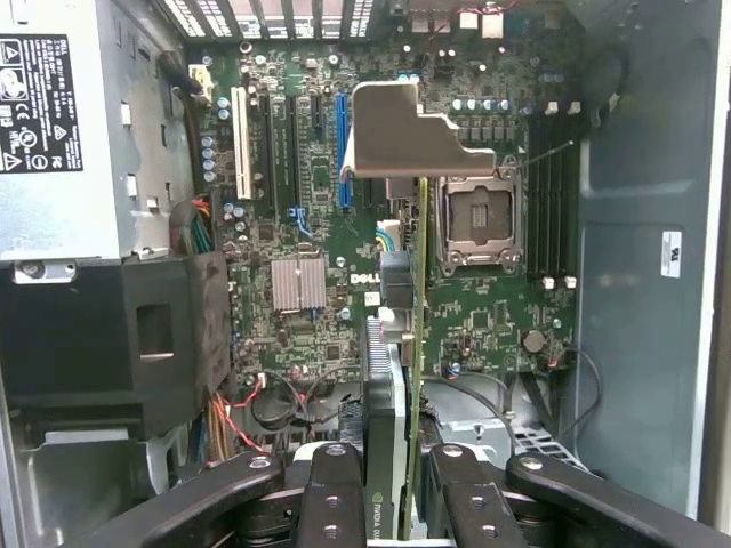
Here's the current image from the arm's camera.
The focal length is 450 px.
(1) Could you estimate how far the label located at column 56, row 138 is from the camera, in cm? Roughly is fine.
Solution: 22 cm
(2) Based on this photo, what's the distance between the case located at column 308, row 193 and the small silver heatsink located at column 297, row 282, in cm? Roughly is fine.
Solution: 8 cm
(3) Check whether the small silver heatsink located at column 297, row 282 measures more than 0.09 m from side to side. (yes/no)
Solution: no
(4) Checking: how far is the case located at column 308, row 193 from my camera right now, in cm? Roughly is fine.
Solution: 38 cm
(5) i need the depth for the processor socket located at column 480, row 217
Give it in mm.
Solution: 389 mm
